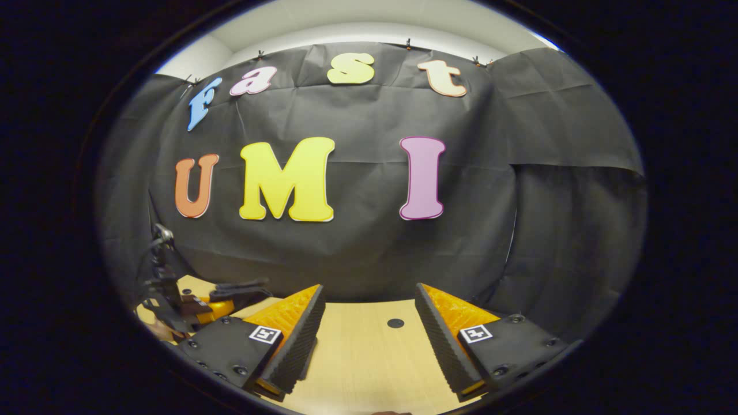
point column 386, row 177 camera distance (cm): 56
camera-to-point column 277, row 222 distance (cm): 55
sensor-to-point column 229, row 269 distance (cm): 54
